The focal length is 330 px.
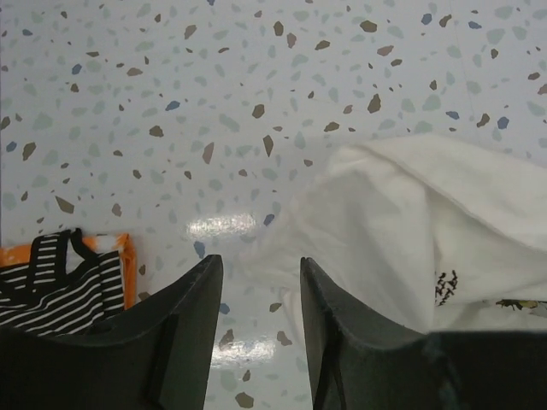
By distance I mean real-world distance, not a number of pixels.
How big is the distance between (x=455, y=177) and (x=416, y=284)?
10.0cm

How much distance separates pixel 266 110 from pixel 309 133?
0.061 m

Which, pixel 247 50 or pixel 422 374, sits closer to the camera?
pixel 422 374

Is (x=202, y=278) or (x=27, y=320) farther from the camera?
(x=27, y=320)

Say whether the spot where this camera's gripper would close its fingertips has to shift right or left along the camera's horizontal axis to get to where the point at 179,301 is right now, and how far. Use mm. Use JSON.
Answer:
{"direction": "left", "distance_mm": 19}

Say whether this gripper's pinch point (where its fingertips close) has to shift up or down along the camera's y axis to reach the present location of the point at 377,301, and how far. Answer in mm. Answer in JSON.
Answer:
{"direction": "down", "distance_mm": 65}

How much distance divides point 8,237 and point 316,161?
1.291 ft

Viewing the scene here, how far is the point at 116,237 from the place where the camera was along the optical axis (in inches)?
14.69

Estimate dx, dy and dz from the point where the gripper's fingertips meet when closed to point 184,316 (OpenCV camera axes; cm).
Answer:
(-1.6, 0.3, -6.4)

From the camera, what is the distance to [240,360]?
1.218 feet

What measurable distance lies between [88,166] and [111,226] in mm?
84

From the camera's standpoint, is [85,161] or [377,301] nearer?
[377,301]

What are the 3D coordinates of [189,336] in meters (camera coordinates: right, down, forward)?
(-0.024, 0.034, 0.089)

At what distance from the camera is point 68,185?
41.5 cm

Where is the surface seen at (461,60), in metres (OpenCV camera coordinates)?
(0.219, -0.177, 0.395)

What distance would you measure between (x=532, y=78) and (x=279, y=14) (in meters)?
0.313

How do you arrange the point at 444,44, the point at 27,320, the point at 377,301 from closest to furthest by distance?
the point at 377,301
the point at 27,320
the point at 444,44

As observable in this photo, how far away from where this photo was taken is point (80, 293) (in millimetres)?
343

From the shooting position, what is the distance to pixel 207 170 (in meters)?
0.402

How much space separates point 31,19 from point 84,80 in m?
0.124

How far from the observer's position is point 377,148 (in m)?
0.317

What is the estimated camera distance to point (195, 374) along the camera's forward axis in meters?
0.097

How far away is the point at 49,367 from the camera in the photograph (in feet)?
0.129

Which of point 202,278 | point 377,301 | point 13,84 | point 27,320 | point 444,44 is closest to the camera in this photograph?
point 202,278

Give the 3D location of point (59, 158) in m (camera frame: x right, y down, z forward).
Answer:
(-0.280, -0.063, 0.420)

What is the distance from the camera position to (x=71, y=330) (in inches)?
13.24

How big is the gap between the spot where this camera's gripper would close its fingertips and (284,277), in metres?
0.234
